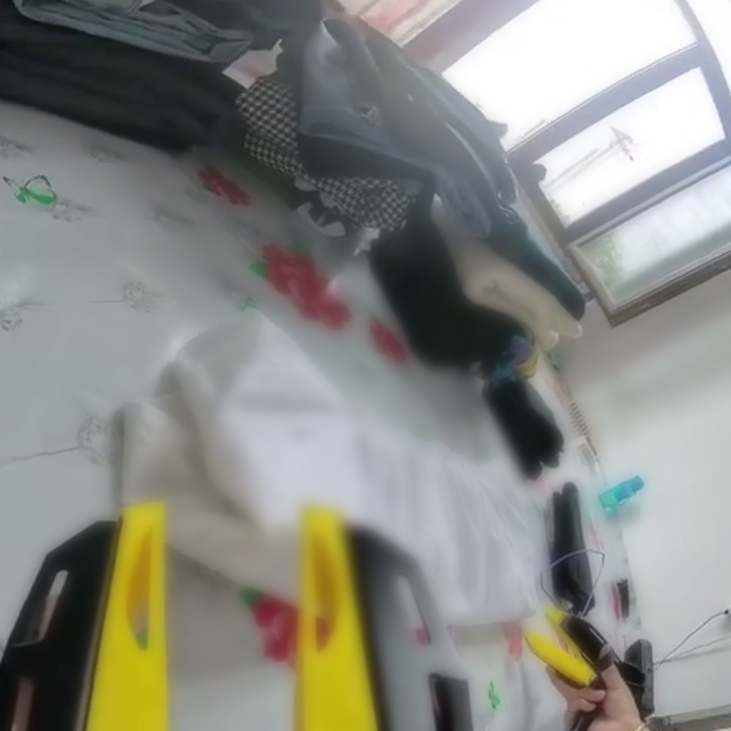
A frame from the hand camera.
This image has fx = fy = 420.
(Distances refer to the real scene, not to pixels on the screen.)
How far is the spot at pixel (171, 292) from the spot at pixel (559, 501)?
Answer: 85.1 cm
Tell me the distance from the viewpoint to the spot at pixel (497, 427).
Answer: 84.8 cm
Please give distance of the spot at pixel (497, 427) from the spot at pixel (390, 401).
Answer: 40.5 cm
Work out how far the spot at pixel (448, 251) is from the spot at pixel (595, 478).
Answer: 165.0 cm
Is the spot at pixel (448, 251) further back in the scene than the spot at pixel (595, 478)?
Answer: nope
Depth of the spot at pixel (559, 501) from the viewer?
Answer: 85.2 cm
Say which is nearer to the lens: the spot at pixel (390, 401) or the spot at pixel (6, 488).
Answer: the spot at pixel (6, 488)
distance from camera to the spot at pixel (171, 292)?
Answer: 33.5 cm
